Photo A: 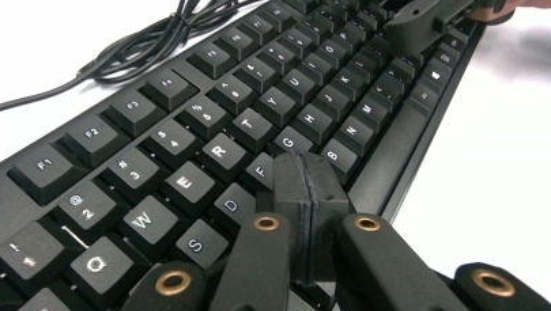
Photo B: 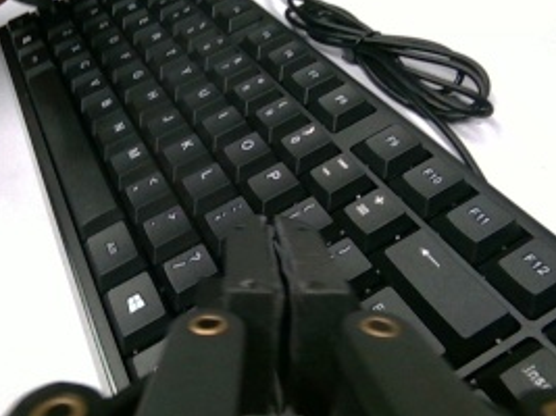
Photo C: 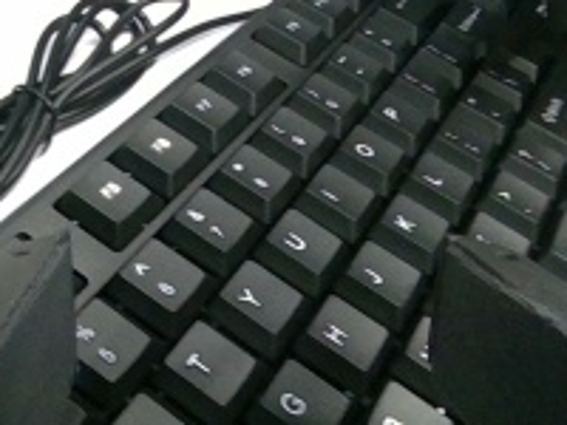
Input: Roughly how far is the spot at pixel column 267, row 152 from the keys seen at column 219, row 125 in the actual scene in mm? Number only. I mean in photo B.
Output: 25
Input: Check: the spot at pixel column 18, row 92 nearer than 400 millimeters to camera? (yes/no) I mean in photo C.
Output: yes
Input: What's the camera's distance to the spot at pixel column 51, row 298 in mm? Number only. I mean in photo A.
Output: 83
